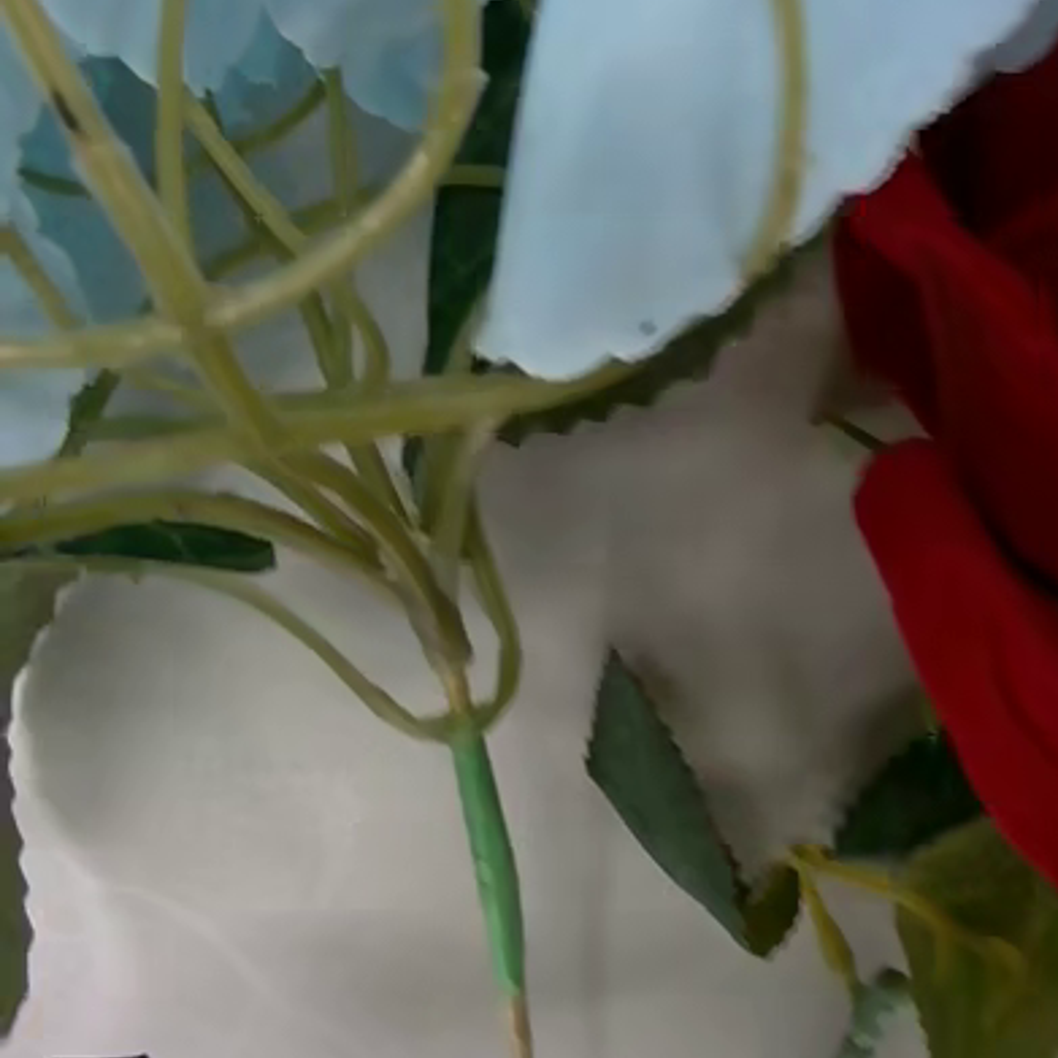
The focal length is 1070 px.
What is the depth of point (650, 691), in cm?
15.0
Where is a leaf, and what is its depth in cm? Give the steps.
Pixel: (634, 759)
Edge pixels: (640, 843), (703, 792)
Apparent size = √((703 - 640)² + (843 - 792)²) = 81 px
Physical size ≈ 1.2 cm
Depth = focal length × physical size / apparent size = 1070 × 1.2 / 81 = 15.9 cm
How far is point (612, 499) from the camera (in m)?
0.140
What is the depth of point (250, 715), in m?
0.143
